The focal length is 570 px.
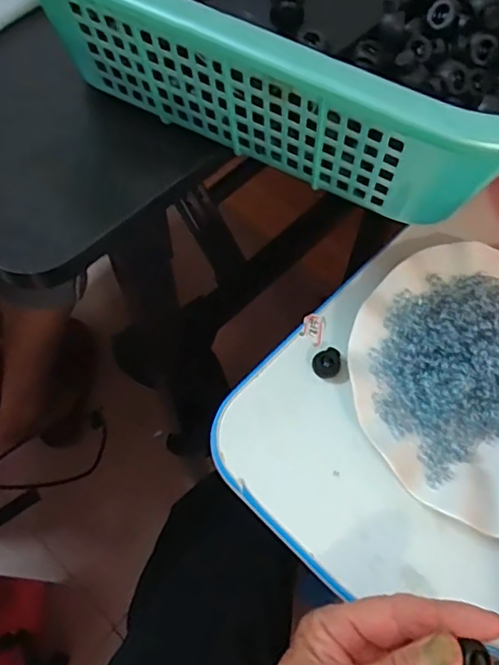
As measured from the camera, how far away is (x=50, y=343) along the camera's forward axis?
0.828 metres

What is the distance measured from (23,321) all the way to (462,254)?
0.595 meters

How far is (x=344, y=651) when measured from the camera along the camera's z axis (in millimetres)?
271

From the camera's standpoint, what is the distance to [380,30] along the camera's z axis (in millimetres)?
287

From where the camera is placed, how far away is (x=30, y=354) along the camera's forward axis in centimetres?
80.9

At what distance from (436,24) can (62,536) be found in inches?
35.78

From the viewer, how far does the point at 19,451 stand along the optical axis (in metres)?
0.887

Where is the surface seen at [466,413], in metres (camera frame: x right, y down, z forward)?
(0.130, 0.049, 0.340)

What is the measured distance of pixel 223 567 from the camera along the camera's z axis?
0.440 metres

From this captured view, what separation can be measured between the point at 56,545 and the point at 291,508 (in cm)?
73.4

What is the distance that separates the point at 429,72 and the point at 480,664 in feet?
0.895

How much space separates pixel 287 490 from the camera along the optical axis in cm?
33.8

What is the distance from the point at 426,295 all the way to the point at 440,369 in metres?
0.054

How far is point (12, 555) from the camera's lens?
0.928 meters

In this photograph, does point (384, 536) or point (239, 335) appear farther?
point (239, 335)

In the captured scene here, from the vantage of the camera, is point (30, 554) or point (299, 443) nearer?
point (299, 443)

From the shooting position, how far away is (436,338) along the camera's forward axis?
13.88 inches

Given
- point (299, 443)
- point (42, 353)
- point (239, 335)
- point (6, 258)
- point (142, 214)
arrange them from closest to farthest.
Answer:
1. point (6, 258)
2. point (142, 214)
3. point (299, 443)
4. point (239, 335)
5. point (42, 353)

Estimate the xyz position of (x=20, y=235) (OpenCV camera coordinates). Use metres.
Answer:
(-0.118, -0.050, 0.294)

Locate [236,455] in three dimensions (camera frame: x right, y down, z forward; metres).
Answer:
(-0.008, 0.075, 0.345)

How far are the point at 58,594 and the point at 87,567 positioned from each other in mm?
63

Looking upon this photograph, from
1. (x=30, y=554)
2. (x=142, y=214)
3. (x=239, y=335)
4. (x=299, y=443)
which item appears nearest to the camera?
(x=142, y=214)
